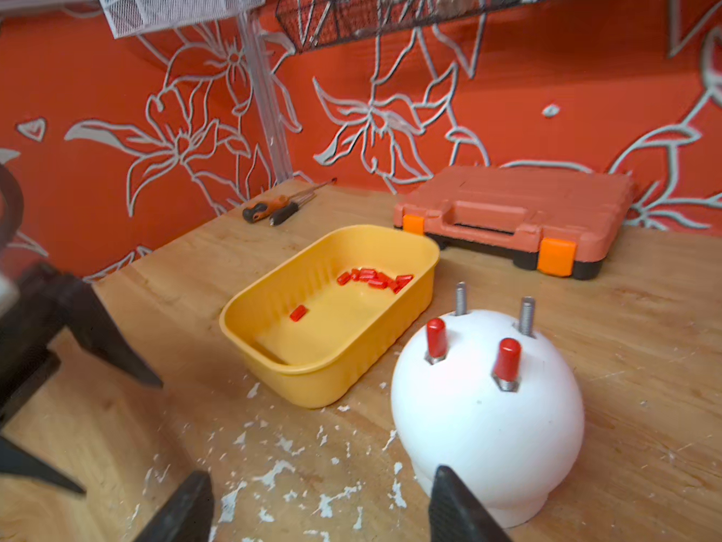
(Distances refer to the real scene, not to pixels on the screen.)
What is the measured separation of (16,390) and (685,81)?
70.9cm

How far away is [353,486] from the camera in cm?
28.2

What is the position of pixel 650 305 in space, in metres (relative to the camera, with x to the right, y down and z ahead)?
(0.293, 0.034, 0.407)

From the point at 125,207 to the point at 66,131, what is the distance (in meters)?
0.158

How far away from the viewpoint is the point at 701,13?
1.483ft

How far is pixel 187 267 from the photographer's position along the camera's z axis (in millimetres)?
627

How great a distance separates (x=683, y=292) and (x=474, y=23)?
43.9 centimetres

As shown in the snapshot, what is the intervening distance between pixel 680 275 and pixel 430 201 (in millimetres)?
292

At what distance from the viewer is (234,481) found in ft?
0.962

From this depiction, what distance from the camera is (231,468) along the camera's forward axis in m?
0.303

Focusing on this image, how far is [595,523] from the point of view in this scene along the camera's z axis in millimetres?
250

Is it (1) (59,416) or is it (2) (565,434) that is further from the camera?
(1) (59,416)

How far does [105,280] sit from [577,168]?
82.1 centimetres

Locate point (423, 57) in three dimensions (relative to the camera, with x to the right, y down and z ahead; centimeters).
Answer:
(10.2, -34.4, 65.2)

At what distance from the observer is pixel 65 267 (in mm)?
643

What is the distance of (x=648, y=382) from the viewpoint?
13.05 inches

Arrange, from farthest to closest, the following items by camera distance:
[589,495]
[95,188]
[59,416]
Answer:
1. [95,188]
2. [59,416]
3. [589,495]

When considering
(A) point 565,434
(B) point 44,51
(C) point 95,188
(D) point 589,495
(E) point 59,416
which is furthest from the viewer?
(C) point 95,188

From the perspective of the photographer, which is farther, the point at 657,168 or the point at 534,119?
the point at 534,119

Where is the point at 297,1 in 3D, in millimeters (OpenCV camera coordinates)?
(-131, -503, 730)

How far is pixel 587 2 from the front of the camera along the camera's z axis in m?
0.500

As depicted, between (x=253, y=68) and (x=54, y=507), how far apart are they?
2.863 feet
